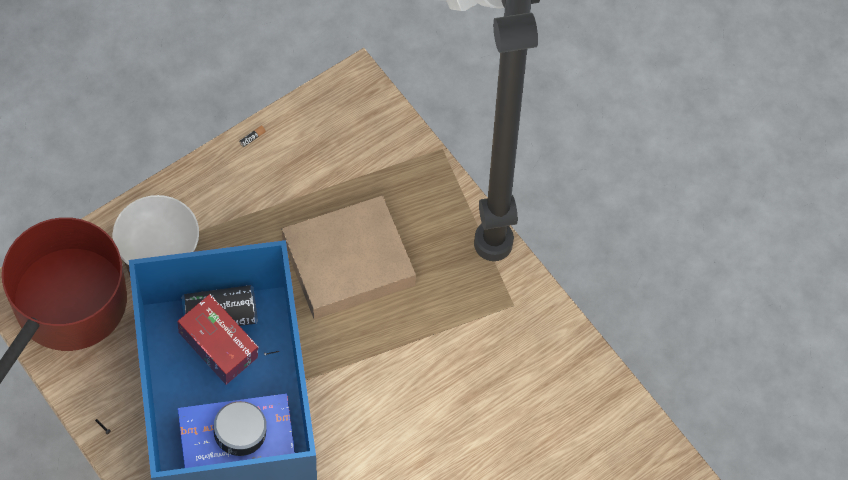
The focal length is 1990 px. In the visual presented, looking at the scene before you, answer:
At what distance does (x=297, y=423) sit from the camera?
3.343m

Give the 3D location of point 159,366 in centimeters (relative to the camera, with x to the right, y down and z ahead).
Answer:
(-44.8, 21.4, 337.8)

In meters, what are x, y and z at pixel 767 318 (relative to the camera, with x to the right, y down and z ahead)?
(0.715, 0.163, 4.151)

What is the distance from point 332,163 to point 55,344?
59.0 centimetres

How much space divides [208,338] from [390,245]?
38.3cm

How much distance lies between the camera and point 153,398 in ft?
11.000

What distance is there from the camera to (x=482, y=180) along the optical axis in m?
4.267

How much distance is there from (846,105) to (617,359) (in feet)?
4.059

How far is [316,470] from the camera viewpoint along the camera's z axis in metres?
3.208

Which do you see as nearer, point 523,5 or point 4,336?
point 523,5

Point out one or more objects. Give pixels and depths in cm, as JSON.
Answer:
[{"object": "can", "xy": [240, 428], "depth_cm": 320.8}, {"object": "box", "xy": [348, 257], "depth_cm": 343.2}]

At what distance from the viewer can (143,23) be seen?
4407mm

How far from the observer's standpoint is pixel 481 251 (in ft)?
11.379

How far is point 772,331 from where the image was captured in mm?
4138

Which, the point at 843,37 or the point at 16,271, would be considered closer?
the point at 16,271

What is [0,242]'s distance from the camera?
416.3 cm

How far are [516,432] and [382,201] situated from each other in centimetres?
47.0

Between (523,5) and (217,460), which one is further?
(217,460)
